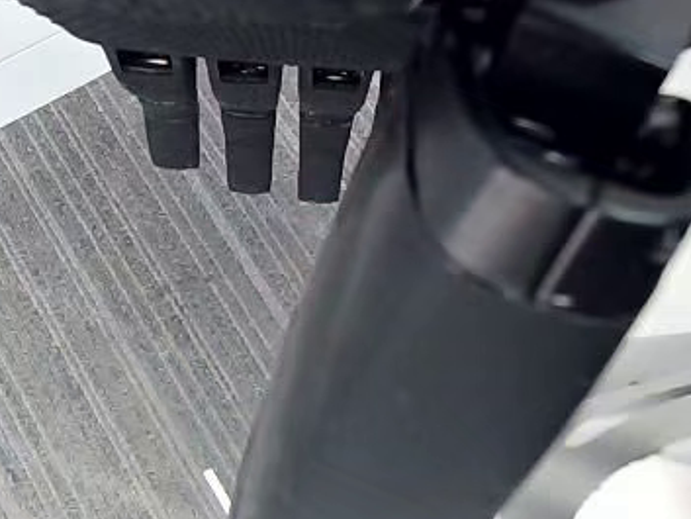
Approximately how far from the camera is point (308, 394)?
73 millimetres

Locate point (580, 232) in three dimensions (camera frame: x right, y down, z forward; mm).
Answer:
(20, -2, 52)

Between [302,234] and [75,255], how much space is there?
0.242 meters

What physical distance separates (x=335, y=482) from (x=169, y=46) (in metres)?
0.063

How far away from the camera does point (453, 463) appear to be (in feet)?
0.241

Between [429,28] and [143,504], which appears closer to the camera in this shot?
[429,28]

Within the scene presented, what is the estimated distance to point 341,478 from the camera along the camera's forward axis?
79 millimetres

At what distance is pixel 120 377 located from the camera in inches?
24.40

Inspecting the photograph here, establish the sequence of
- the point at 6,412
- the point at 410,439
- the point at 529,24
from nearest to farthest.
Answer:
the point at 529,24 → the point at 410,439 → the point at 6,412

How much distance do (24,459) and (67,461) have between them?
4.1 cm

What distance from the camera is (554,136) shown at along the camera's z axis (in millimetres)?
53

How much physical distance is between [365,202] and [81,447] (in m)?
0.638

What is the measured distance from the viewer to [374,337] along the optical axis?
64mm

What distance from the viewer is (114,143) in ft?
2.135

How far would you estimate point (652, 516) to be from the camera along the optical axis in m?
0.094

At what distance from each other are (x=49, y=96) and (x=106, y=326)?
0.908 ft

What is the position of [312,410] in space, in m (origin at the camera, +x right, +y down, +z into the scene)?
(-0.004, 0.018, 0.074)

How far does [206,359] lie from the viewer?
24.79 inches

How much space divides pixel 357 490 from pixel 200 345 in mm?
575

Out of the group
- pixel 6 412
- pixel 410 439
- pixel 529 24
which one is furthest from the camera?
pixel 6 412

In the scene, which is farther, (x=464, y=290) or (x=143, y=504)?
(x=143, y=504)

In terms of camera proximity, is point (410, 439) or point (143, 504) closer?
point (410, 439)

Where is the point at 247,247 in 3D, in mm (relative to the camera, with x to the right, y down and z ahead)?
(-107, -14, 648)
